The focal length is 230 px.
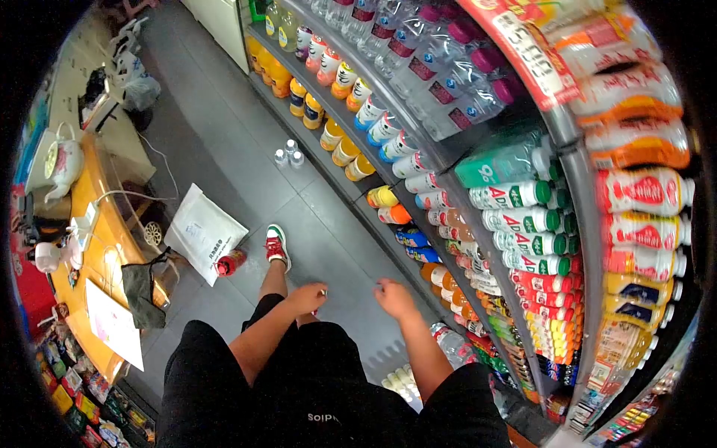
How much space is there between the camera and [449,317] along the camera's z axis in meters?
1.302

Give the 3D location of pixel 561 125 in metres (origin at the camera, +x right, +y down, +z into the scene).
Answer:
(0.249, -0.130, 0.177)

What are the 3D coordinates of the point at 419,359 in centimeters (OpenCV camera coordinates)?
(11.9, 25.5, 39.2)

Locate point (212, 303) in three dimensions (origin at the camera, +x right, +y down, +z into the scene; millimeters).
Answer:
(-908, 452, 1157)

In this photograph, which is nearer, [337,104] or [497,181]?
[497,181]

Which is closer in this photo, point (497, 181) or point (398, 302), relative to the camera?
point (497, 181)

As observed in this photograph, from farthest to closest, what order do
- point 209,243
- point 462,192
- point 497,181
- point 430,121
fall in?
1. point 209,243
2. point 462,192
3. point 430,121
4. point 497,181

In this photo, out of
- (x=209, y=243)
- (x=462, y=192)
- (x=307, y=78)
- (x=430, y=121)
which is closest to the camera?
(x=430, y=121)

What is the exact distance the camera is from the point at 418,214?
0.794 m

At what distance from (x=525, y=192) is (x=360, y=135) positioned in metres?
0.535

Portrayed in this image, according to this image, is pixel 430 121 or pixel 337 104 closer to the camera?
pixel 430 121

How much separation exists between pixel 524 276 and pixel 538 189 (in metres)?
0.278

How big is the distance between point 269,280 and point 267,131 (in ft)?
2.620

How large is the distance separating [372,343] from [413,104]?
1.411 metres

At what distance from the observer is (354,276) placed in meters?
1.301

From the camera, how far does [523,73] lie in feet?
0.557

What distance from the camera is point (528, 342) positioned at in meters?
0.634

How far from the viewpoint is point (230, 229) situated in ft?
3.396

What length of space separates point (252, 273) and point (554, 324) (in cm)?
133.6

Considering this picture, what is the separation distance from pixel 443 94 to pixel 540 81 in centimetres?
19.0

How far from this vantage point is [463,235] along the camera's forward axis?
26.59 inches

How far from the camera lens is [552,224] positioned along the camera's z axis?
31.5cm

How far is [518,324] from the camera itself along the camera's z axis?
0.618m
